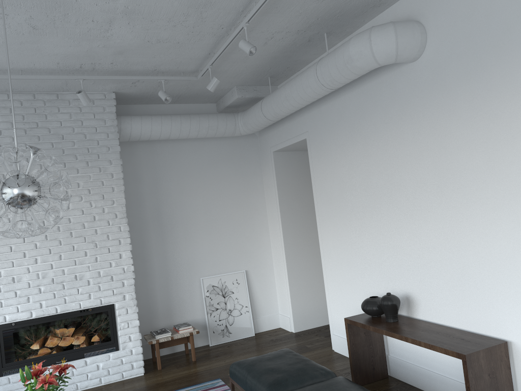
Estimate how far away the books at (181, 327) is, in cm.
551.9
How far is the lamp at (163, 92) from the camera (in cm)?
469.0
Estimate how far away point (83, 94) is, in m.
4.330
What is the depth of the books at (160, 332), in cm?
539.0
